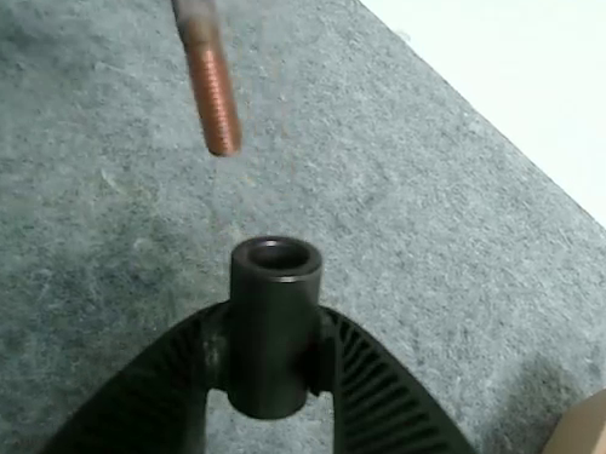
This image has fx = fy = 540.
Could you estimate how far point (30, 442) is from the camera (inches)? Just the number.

6.5

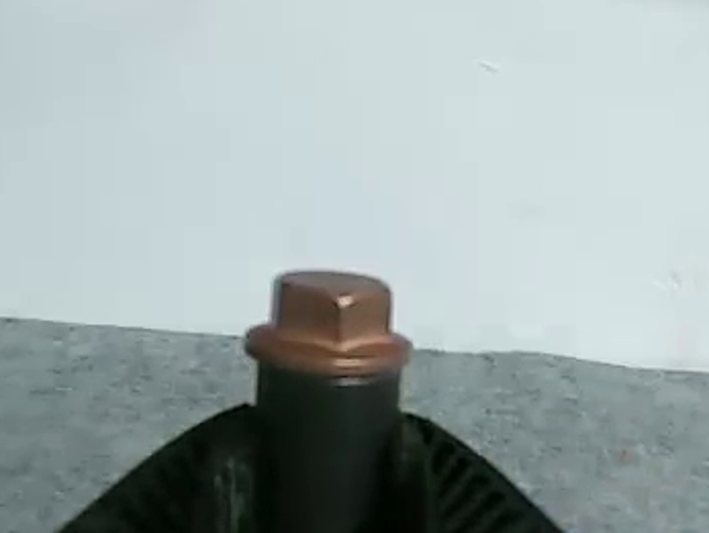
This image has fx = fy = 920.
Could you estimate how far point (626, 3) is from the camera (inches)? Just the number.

17.1

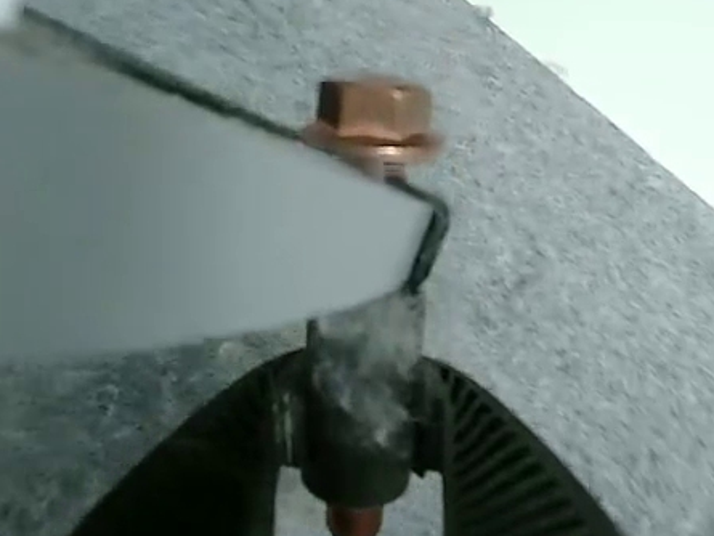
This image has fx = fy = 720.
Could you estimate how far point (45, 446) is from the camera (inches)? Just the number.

7.7

